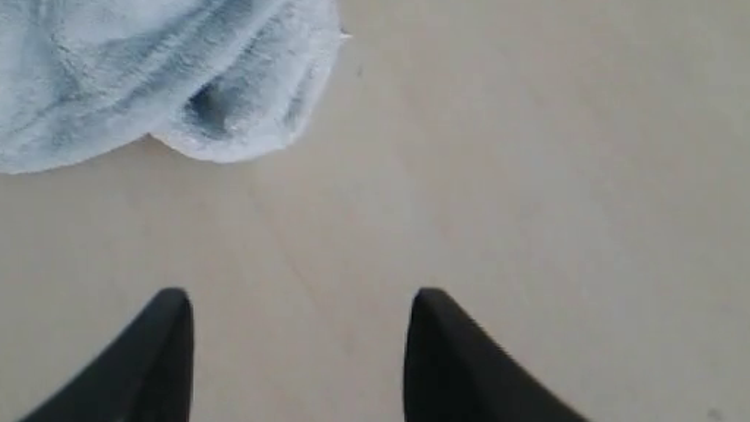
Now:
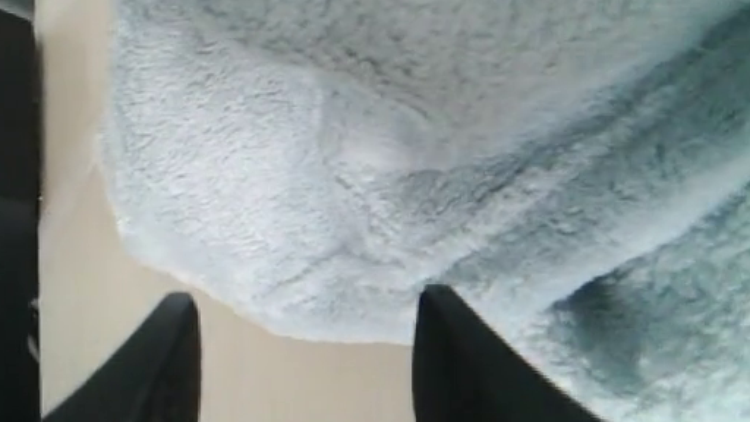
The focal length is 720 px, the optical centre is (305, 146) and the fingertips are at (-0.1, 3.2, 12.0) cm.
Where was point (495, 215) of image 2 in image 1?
[152, 61]
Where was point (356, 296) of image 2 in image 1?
[72, 127]
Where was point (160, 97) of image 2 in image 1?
out of view
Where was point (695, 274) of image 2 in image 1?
[243, 77]
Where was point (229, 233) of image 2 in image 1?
out of view
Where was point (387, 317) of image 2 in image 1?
[97, 129]
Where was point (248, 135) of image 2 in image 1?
out of view
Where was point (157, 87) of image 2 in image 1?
out of view
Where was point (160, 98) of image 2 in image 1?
out of view
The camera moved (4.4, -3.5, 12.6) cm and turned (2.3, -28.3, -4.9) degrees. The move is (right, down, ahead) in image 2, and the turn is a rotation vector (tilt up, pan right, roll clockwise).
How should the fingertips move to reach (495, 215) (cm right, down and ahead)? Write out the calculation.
In image 1: (152, 61)
Lens distortion: small
With the camera's turn undone = (152, 61) rotated by (-2.3, 28.3, 4.9) degrees = (522, 92)
Shift in y = 92 - 215 = -123 px
Pixels from centre = 92 - 146 = -54 px
Depth = (focal length * move down - pixels from centre * move ahead) / shift = (720 * (-3.5) - (-54) * 12.6) / (-123) = (-2520 - (-680.4)) / (-123) = -1839.6 / (-123) = 15.0 cm
Right of the camera = (x - centre x) * depth / focal length = (495 - 305) * 15.0 / 720 = 4.0 cm
Down from the camera = (y - centre y) * depth / focal length = (215 - 146) * 15.0 / 720 = 1.4 cm
Offset = (right, down, depth) - fingertips = (4.0, 1.4, 15.0) - (-0.1, 3.2, 12.0) = (4.1, -1.8, 3.0) cm
Between the fingers? no
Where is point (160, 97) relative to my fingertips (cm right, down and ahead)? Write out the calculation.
In image 1: out of view, so can't triangulate
Estimated depth ~ 18.7 cm
Right of the camera = (x - centre x) * depth / focal length = (160 - 305) * 18.7 / 720 = -3.8 cm
Down from the camera = (y - centre y) * depth / focal length = (97 - 146) * 18.7 / 720 = -1.3 cm
Offset = (right, down, depth) - fingertips = (-3.8, -1.3, 18.7) - (-0.1, 3.2, 12.0) = (-3.7, -4.5, 6.7) cm
Between the fingers? no
